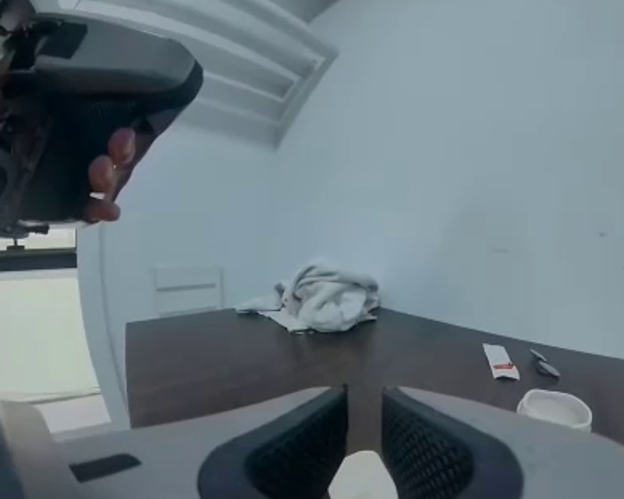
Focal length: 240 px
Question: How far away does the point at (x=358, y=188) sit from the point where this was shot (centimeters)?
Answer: The camera is 104.1 cm from the point at (x=358, y=188).

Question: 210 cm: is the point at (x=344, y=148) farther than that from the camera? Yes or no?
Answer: no

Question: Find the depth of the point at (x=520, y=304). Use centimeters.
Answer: The depth is 53.4 cm.

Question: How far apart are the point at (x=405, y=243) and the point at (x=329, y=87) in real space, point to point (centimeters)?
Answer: Around 99.7 cm, point to point.

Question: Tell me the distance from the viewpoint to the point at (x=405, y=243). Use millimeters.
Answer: Close to 855 mm.

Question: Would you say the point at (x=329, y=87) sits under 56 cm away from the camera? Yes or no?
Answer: no

